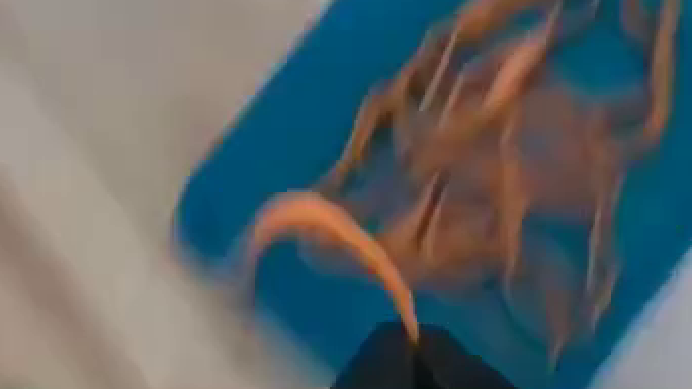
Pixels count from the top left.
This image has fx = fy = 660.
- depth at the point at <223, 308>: 258 mm
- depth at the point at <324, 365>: 239 mm
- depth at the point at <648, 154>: 229 mm
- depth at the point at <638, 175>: 229 mm
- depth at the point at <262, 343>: 250 mm
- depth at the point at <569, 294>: 220 mm
